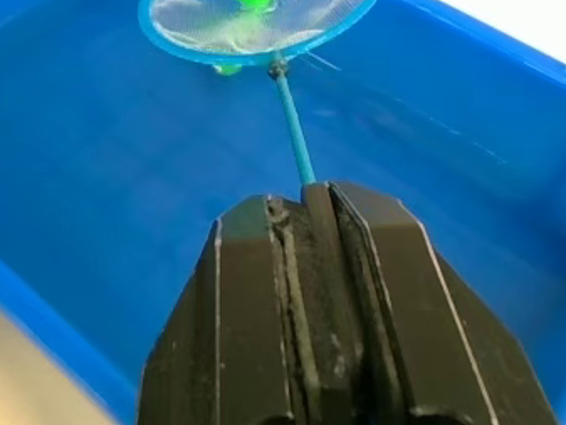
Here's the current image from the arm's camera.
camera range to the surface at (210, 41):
19.1 centimetres.
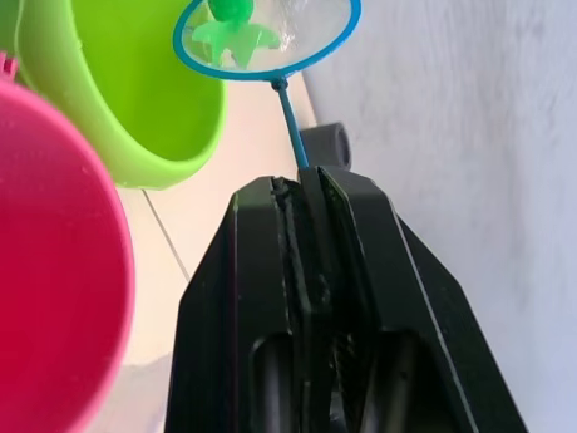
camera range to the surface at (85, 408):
15.1 centimetres.
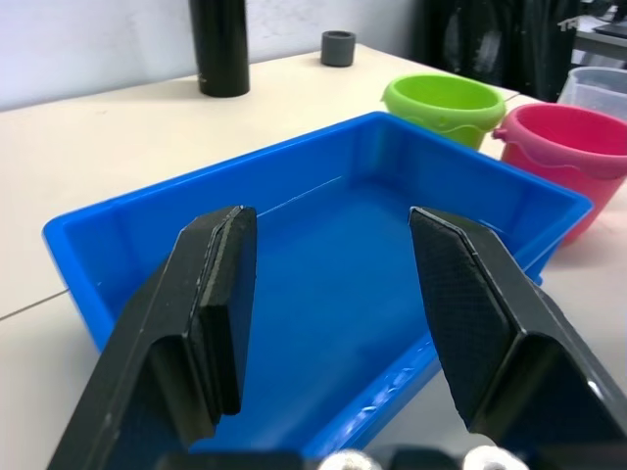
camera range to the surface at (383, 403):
13.8 centimetres.
